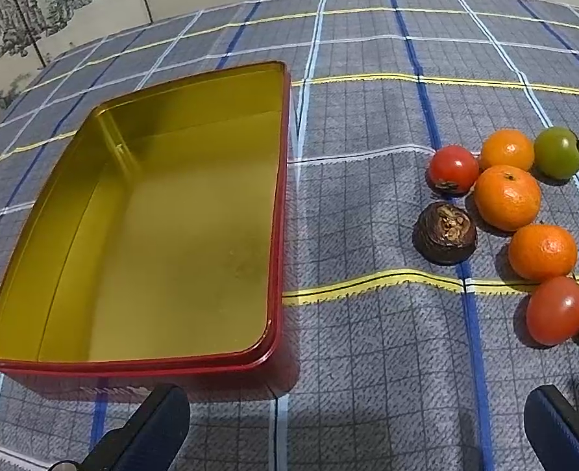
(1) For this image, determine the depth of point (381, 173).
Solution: 25.3 cm.
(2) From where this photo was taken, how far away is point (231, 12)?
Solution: 55.2 cm.
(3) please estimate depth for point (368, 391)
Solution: 16.6 cm.
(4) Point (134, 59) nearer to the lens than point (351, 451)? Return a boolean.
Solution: False
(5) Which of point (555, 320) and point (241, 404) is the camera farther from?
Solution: Point (241, 404).
